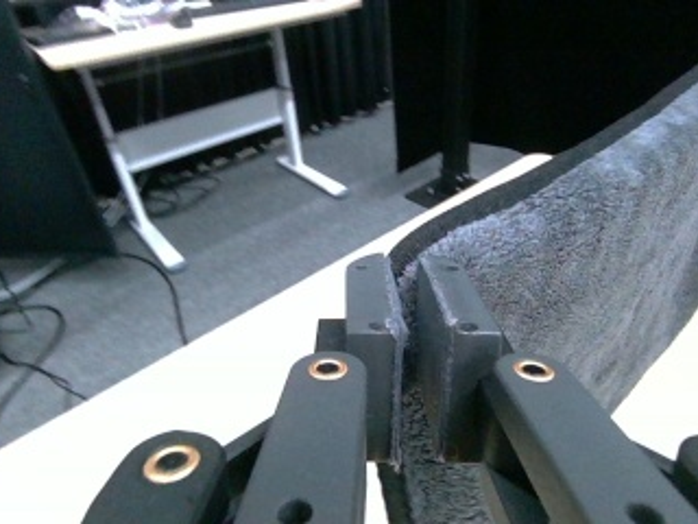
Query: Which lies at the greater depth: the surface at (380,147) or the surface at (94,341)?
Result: The surface at (380,147).
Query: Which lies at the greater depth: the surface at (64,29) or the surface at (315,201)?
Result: The surface at (315,201).
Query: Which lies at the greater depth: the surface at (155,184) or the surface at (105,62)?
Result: The surface at (155,184).
